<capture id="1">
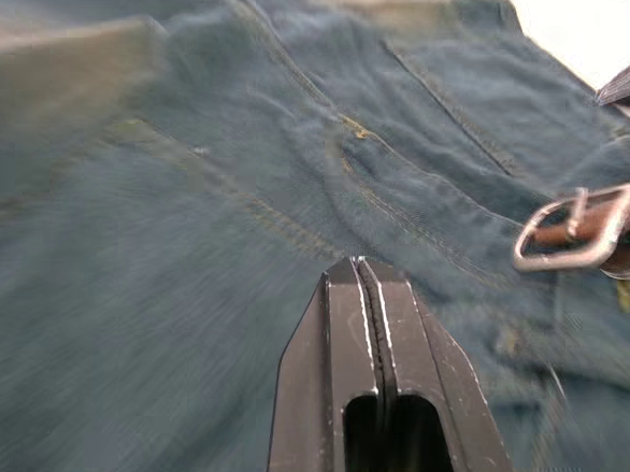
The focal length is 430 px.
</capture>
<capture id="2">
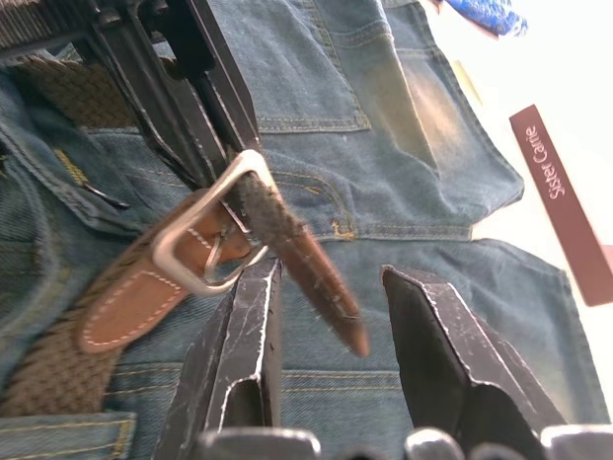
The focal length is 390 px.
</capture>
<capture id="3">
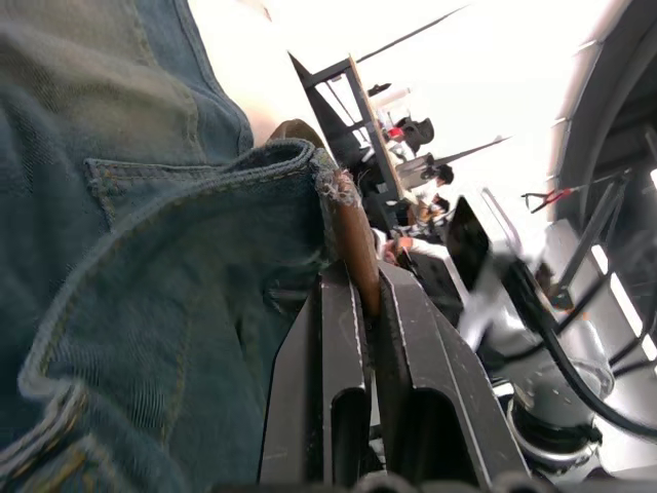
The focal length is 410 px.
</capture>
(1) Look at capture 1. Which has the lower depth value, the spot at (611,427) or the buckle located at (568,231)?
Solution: The spot at (611,427)
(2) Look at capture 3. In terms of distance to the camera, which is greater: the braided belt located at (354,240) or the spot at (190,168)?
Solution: The spot at (190,168)
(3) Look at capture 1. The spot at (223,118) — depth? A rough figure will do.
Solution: 20 centimetres
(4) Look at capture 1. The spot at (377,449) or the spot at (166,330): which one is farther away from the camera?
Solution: The spot at (166,330)
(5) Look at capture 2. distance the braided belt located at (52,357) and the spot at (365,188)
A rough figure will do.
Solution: 20 centimetres
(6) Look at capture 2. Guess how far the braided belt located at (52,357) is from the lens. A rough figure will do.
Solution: 11 centimetres
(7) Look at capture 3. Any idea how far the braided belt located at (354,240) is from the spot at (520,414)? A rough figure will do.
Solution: 29 centimetres
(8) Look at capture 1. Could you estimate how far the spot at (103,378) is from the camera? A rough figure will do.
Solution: 12 centimetres
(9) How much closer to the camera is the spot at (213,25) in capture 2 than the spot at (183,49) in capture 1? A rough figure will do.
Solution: 10 centimetres
